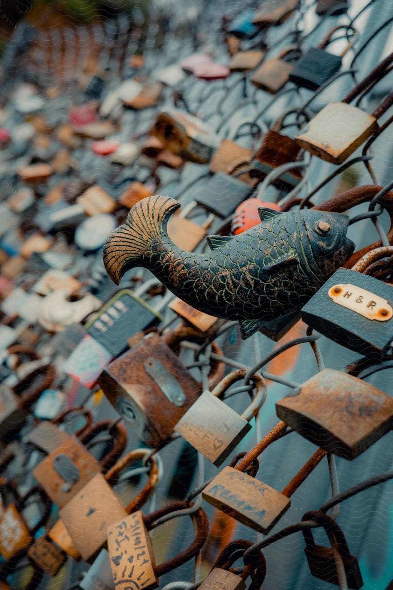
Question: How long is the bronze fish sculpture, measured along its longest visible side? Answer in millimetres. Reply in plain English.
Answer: It comes to about 111 millimeters.

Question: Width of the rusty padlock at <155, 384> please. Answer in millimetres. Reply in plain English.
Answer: It measures about 64 millimeters.

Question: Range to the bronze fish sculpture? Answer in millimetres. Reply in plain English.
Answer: Roughly 374 millimeters from the viewpoint.

